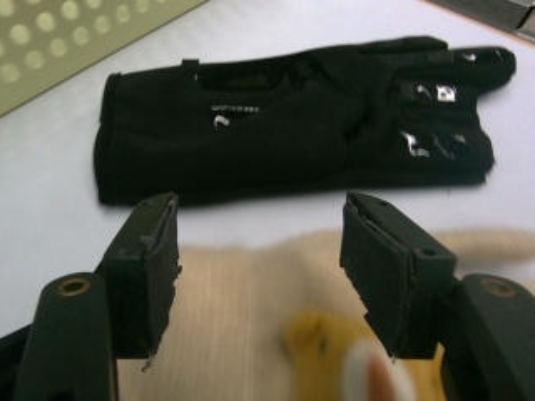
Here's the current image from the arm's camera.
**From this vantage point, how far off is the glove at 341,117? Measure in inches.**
6.7 in

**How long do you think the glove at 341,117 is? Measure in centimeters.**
18.9 cm

